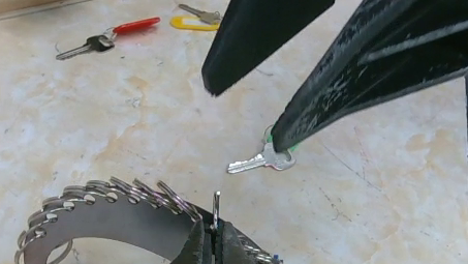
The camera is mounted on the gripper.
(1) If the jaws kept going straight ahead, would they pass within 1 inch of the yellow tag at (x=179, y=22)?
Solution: No.
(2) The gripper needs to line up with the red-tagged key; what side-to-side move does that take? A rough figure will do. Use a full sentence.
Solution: The left-right offset of the red-tagged key with respect to the end effector is 3 inches to the left.
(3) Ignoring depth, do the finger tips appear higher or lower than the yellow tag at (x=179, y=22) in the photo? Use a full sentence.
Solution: In the photo, the finger tips appear lower than the yellow tag at (x=179, y=22).
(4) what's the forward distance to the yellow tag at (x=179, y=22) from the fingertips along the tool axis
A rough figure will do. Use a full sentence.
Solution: In the pointing direction, the distance still to close between the jaws and the yellow tag at (x=179, y=22) is 12 inches.
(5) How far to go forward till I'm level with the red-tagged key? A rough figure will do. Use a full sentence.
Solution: The red-tagged key lies ahead of the gripper tips, along the gripper axis, by 11 inches.
